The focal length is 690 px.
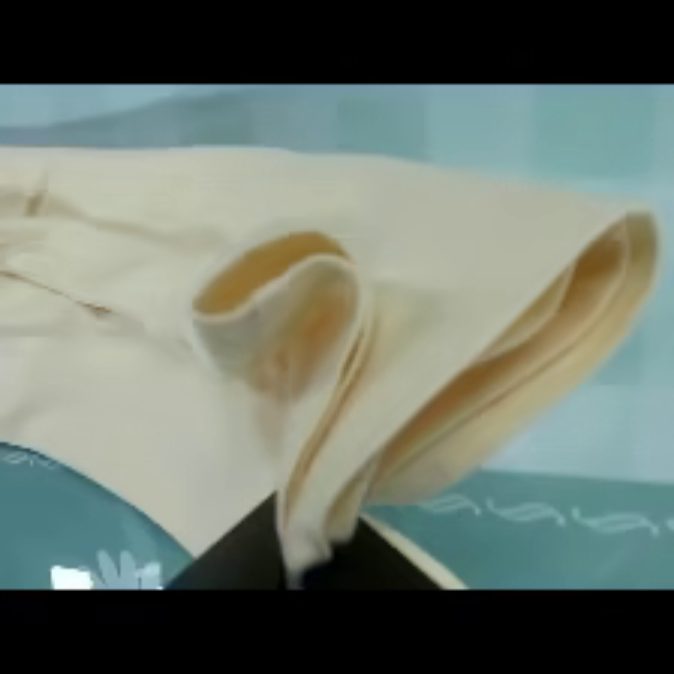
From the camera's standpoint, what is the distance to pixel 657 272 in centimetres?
25.0

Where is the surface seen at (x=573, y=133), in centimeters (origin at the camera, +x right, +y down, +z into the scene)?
(10.2, -8.8, 25.2)

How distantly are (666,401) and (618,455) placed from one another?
0.094 feet

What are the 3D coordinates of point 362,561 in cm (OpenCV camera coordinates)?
(1.4, 3.9, 14.2)

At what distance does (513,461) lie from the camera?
295 millimetres

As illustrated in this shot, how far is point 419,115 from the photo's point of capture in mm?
275

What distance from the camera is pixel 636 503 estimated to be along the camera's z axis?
0.28 meters

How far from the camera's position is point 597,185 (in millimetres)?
254

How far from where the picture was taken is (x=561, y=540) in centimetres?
29.4

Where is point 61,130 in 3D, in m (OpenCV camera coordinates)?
(-0.116, -0.122, 0.346)

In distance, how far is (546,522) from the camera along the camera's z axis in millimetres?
295

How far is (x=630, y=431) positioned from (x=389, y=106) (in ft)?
0.53

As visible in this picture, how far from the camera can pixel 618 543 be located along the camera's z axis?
0.28 metres

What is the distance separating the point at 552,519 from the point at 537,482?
17 mm

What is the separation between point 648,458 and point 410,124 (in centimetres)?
16.3

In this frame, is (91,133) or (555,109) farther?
(91,133)

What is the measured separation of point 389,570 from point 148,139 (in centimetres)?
26.4

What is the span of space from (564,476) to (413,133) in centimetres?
15.4

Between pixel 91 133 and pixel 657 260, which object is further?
pixel 91 133

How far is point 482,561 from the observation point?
0.31m
